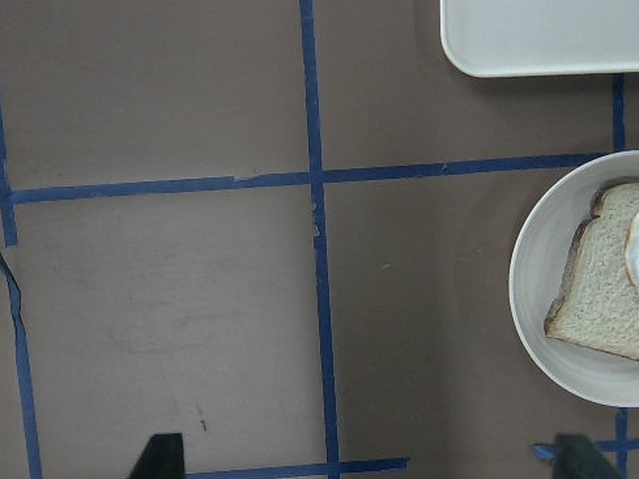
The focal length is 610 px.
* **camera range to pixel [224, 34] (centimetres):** 45.9
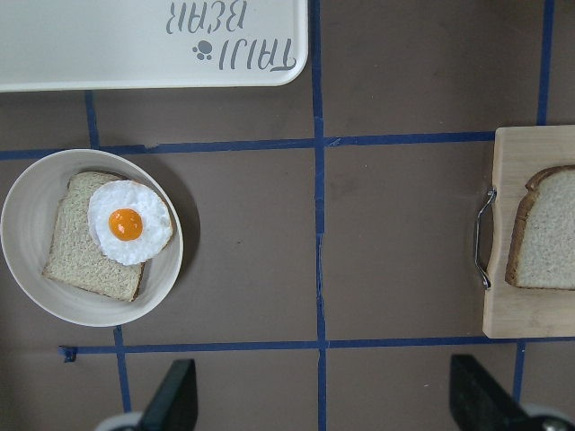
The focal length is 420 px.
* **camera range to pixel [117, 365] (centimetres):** 51.1
